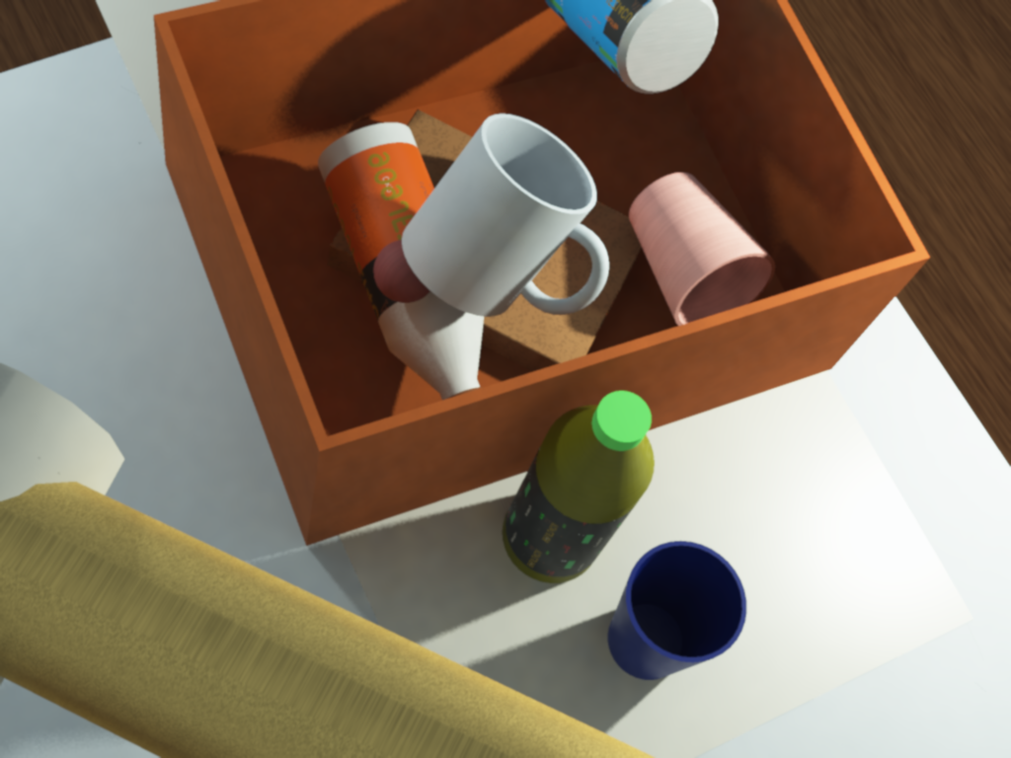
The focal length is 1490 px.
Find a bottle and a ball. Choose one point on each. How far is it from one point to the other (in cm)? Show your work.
Bottle: at (378, 216), depth: about 96.4 cm
Ball: at (397, 275), depth: about 91.5 cm
Offset in the image plane: about 4.5 cm
Depth offset = 96.4 - 91.5 = 4.9 cm
Total distance = sqrt(offset in the image plane^2 + depth offset^2) = sqrt(4.5^2 + 4.9^2) = 6.7 cm
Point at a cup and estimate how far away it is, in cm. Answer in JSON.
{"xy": [676, 611], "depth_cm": 97.0}
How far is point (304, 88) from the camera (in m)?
1.028
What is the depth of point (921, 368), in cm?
109.2
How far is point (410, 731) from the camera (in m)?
0.456
